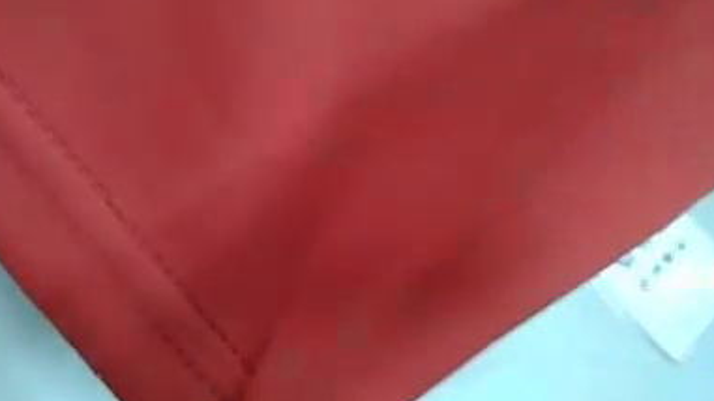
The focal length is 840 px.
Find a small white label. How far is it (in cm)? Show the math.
Location: (668, 285)
Edges: (636, 324), (711, 236)
Apparent size = sqrt((711 - 636)**2 + (324 - 236)**2) = 116 px
True size ~ 2.2 cm
Distance = focal length * true size / apparent size = 840 * 2.2 / 116 = 15.9 cm
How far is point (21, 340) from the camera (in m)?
0.160
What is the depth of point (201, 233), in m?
0.144
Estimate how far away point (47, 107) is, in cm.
13.9
